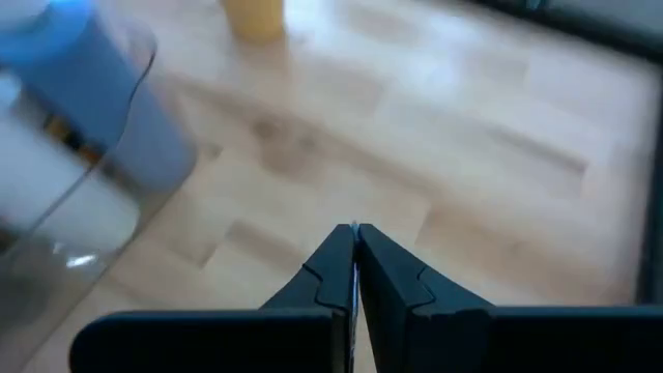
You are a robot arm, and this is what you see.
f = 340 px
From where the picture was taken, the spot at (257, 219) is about 0.258 m away.
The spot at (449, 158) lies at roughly 0.280 m from the camera.
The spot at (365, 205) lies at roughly 0.263 m from the camera.
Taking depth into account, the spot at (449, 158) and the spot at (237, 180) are 0.175 m apart.
